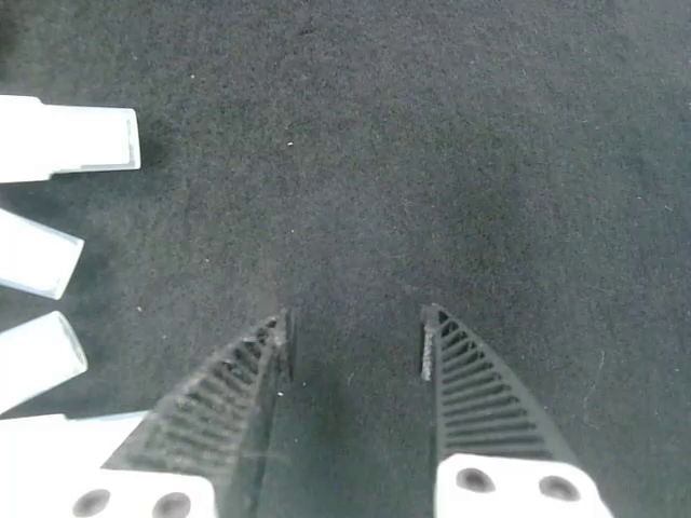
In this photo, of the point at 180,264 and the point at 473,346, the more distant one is the point at 180,264.
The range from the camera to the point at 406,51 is 18.6 centimeters.
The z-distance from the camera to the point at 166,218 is 15.0 centimeters.
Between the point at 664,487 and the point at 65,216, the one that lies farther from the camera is the point at 664,487.
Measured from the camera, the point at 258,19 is 17.1 centimeters away.
